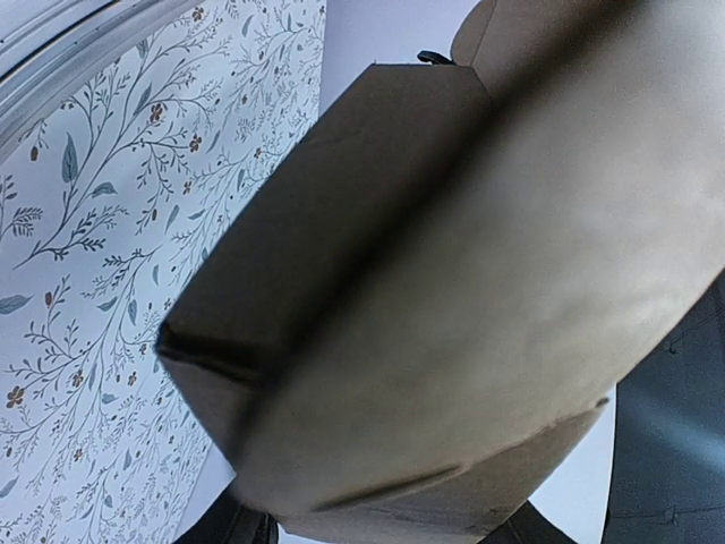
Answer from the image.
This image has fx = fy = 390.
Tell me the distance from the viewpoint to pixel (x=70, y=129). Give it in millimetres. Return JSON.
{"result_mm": 185}
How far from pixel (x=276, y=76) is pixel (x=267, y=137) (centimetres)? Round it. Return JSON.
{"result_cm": 9}
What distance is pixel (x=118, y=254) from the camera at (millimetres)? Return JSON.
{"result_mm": 282}
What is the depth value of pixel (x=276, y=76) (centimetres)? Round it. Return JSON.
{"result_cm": 46}
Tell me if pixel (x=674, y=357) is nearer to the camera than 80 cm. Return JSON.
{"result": false}
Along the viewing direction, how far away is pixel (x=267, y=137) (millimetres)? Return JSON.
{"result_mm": 513}
